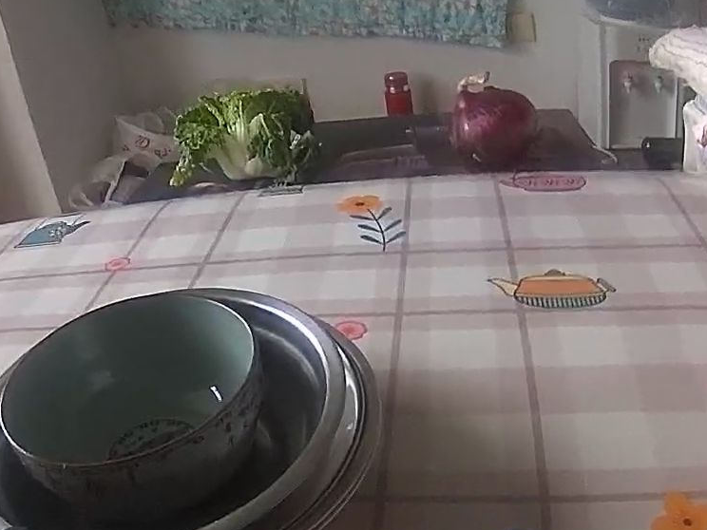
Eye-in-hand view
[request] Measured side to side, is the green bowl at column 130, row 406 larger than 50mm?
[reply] yes
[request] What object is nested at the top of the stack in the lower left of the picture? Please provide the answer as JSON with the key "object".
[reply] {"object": "bowl"}
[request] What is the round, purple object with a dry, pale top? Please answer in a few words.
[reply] A red onion
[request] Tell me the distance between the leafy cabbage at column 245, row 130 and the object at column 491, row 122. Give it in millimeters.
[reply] approximately 263mm
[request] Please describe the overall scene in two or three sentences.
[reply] The photograph shows an indoor area with a table covered by a checked cloth bearing printed flowers and teapots. Dishes are stacked in the foreground, and vegetables rest on a dark surface beyond the table. A pale wall and a patterned blue-green fabric are visible in the background.
